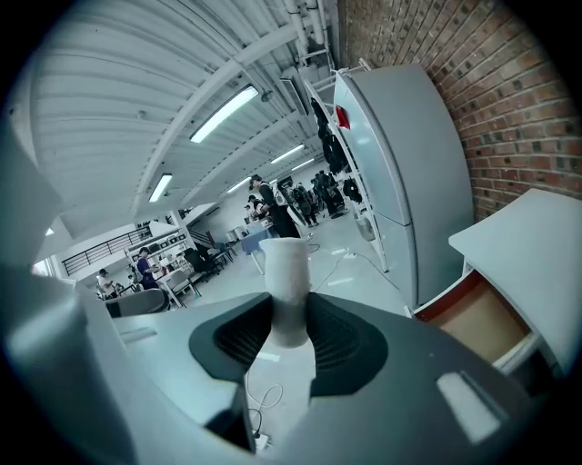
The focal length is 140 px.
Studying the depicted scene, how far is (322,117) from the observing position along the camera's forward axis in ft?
3.375

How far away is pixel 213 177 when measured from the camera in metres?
3.474

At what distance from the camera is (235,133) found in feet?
8.271

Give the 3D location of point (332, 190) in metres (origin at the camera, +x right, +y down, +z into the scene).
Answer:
(1.408, -1.243, 4.460)

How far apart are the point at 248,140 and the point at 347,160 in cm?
294.8

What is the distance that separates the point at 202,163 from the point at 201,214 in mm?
1920

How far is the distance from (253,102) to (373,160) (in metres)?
2.440

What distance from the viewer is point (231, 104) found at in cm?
131.7

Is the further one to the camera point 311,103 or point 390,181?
point 311,103

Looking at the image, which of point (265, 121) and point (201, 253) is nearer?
point (265, 121)

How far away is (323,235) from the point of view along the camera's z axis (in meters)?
3.041

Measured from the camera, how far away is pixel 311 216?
4.158m

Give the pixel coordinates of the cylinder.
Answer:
[290, 277]

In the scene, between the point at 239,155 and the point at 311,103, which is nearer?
the point at 311,103

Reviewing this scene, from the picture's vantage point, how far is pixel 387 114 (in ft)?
1.485

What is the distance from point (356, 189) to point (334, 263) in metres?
1.030

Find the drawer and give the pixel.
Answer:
(473,320)

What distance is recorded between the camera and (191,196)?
3.726m

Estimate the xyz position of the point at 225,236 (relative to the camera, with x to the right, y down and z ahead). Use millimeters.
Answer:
(-2147, 327, 4270)
